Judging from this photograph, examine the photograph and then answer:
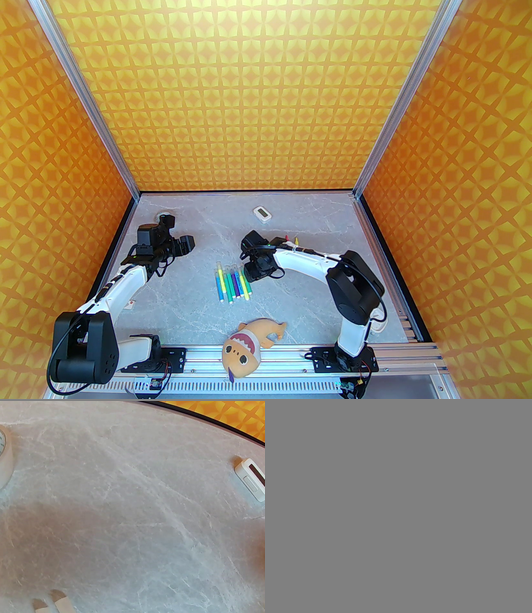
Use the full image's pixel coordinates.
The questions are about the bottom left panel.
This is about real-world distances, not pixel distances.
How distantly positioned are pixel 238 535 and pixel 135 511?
6.75 inches

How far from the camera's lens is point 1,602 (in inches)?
6.77

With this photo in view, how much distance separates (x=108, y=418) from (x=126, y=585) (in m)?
0.27

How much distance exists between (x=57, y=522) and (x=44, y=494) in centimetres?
4.0

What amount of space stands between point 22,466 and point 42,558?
12.6 centimetres

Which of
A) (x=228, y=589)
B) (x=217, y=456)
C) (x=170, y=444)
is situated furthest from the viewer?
(x=217, y=456)

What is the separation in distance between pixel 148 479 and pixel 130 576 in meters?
0.14

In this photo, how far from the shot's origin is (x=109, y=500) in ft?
0.88

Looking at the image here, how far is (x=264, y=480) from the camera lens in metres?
0.38

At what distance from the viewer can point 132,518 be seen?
0.27 m

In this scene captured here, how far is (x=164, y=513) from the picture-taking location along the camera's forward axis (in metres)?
0.29

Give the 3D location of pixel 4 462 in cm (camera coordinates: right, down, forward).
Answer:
(-14.6, -5.5, 20.9)

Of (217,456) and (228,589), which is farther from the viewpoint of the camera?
(217,456)

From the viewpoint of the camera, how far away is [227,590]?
259 millimetres

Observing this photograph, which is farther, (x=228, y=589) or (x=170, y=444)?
(x=170, y=444)

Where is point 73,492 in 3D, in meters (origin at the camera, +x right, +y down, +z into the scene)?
(-0.072, -0.019, 0.258)

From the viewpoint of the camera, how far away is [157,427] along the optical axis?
0.37m

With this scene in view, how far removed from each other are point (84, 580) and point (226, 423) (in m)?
0.50

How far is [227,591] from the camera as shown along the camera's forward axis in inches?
10.15

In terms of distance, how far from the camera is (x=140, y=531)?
261mm

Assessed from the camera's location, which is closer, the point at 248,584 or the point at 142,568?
the point at 142,568

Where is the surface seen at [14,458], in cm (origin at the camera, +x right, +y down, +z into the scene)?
(-16.0, -6.9, 25.4)

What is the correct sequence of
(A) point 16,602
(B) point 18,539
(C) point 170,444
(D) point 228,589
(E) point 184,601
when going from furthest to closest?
(C) point 170,444, (D) point 228,589, (E) point 184,601, (B) point 18,539, (A) point 16,602
